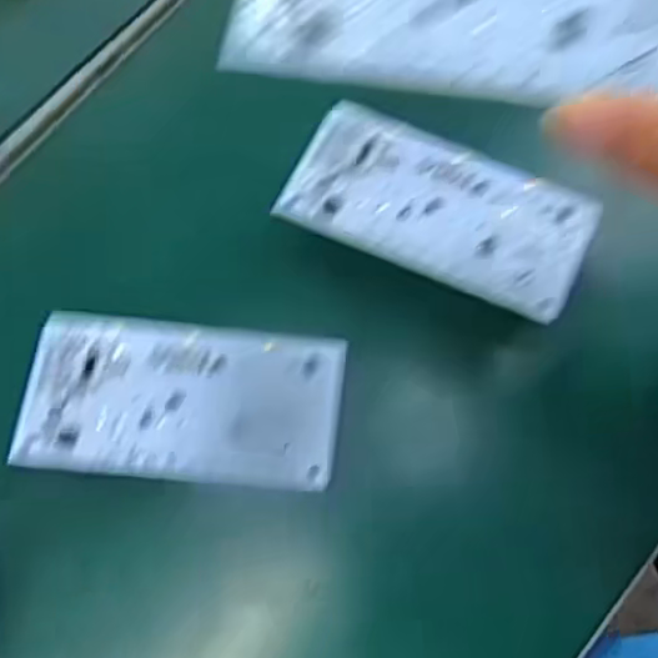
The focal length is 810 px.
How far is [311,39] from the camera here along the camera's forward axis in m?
0.21

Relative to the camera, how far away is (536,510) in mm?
429

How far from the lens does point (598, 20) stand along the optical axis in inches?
7.92

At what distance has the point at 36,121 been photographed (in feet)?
1.15

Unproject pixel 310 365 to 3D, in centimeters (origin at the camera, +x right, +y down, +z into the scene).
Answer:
(-0.7, 1.4, 30.6)

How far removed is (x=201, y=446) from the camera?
29.7 centimetres

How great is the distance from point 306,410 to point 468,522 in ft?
0.64

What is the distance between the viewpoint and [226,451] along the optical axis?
0.29 meters

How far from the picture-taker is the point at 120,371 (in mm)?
310

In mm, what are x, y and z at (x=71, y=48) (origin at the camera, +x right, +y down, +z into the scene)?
(-113, -123, 370)

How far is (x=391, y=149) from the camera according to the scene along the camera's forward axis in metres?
0.33

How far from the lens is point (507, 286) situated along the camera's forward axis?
309 mm

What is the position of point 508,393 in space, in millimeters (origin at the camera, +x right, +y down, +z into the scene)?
(96, 35, 426)

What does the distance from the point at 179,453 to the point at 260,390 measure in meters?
0.04
